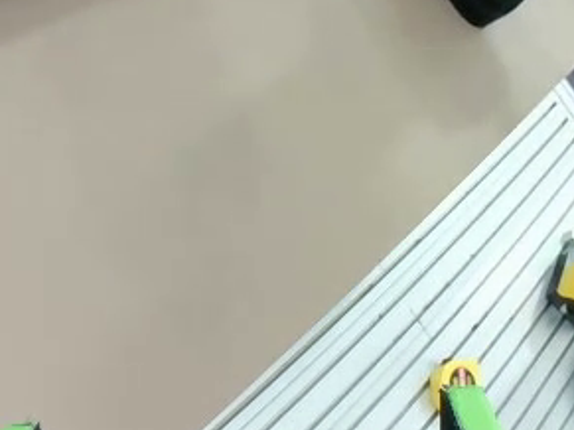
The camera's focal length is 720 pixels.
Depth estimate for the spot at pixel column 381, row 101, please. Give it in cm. About 64.2 cm.
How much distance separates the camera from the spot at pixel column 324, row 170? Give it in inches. About 22.9 in.
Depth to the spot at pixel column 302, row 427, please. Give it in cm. About 65.4 cm.
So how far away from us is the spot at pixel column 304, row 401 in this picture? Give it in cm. About 66.4 cm.
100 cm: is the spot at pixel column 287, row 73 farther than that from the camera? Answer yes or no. No.
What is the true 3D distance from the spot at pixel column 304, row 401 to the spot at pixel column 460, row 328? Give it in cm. About 22.4 cm.
